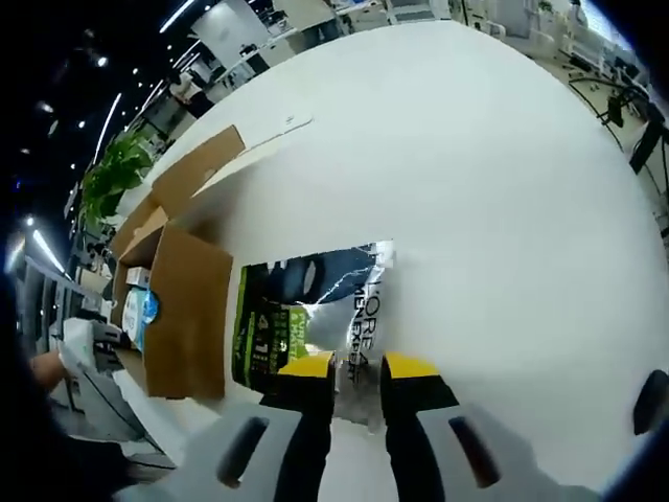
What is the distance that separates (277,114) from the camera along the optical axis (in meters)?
0.322

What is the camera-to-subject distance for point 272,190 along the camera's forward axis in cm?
23.5

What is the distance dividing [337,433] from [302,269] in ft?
0.436

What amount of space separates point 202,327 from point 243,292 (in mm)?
56

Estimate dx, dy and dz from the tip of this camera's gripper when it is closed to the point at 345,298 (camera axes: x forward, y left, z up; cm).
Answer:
(2.0, 1.6, 2.6)

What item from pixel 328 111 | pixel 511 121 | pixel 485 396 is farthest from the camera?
pixel 328 111

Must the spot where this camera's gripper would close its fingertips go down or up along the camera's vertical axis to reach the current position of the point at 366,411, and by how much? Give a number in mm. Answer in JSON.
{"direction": "down", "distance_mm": 45}

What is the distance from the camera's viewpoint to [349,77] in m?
0.294

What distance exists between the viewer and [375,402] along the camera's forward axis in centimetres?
11.5

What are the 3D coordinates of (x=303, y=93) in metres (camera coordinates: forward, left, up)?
(0.326, 0.092, 0.305)

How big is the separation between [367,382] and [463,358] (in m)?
0.063

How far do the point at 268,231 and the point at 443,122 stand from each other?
21.8 cm

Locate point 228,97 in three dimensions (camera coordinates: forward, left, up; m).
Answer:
(0.618, 0.506, 0.644)

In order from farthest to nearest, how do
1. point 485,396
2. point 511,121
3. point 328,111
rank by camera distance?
1. point 328,111
2. point 511,121
3. point 485,396

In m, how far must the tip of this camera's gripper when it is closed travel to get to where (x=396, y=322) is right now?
0.025

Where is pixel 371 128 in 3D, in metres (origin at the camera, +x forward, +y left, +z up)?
(0.218, -0.022, 0.144)

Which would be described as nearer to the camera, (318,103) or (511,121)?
(511,121)

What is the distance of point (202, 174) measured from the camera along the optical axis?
0.583 feet

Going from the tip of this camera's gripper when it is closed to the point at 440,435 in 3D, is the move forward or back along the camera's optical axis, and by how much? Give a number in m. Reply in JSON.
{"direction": "back", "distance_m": 0.080}

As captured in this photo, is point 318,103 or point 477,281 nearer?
point 477,281

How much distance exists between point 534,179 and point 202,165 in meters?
0.320

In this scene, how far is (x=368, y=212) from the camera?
17.9 centimetres

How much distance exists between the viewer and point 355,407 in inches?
4.57

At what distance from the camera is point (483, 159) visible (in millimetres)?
160

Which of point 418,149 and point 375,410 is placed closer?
point 375,410

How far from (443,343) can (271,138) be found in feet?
1.122

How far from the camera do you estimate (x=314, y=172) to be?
221mm
